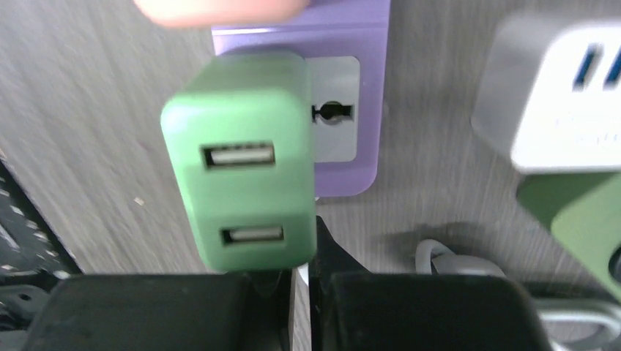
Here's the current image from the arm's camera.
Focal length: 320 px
From the camera's view, which of the two is not the rightmost: the white adapter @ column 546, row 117 or the green plug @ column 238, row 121?
Options: the green plug | the white adapter
the green plug
If you tore the picture into two strips with a vertical tear separating the green plug from the white adapter, which strip would the green plug be on, the right or left strip?
Options: right | left
left
Is the sign of range_to(the purple power strip) minus range_to(the green plug) negative or positive?
Options: negative | positive
positive
